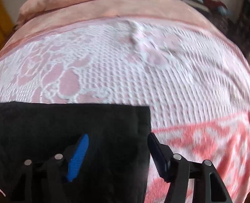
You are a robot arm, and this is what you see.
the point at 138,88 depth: 0.19 metres.
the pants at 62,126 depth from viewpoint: 0.14 metres.
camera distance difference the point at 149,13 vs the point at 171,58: 0.12 metres.
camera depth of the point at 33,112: 0.15 metres.
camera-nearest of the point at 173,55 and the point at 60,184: The point at 60,184.
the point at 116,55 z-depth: 0.22 metres.
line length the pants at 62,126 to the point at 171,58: 0.24 metres.
